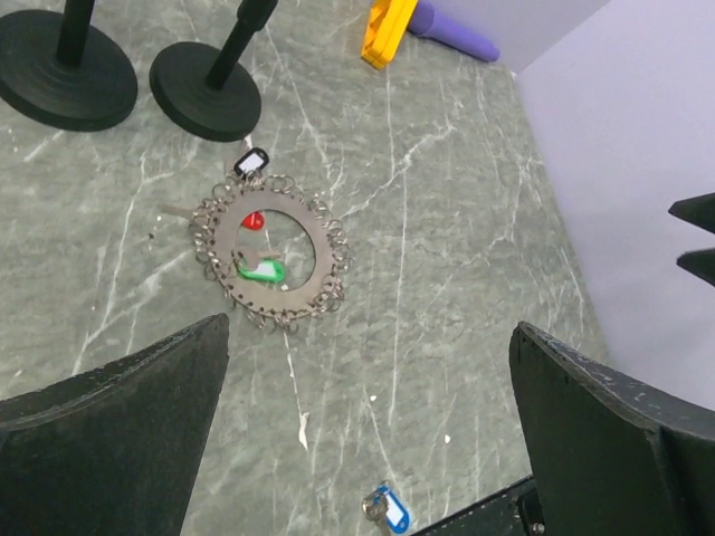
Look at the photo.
Quick check: how far is point column 212, row 78 from point column 286, row 359 in inches? Number only.
11.1
Quick check: how far is point column 384, row 103 from point column 601, row 256 in inches? Number only.
19.1
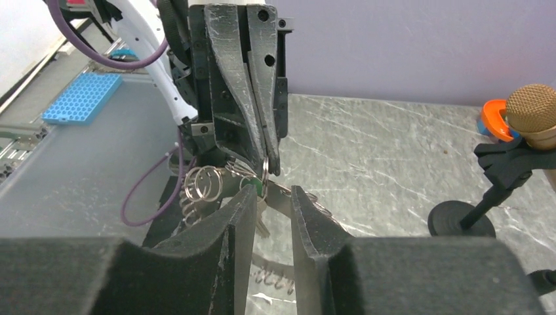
Quick check: how far is point column 437, row 90 from point column 348, row 188 in inches? Number only.
15.5
Quick check: how far is point column 324, row 139 from point column 309, row 94 in inches? Number only.
6.4
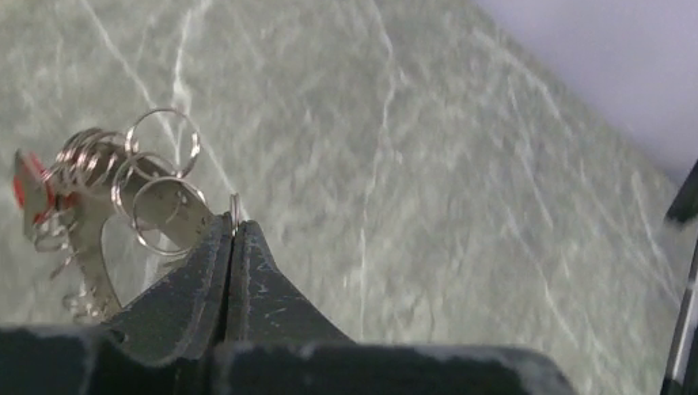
Quick check: how far is point column 269, row 133 from point column 154, row 14 in inches? Number only.
5.2
Quick check: how far is point column 289, row 162 from point column 496, row 310 in inches? Number only.
7.6
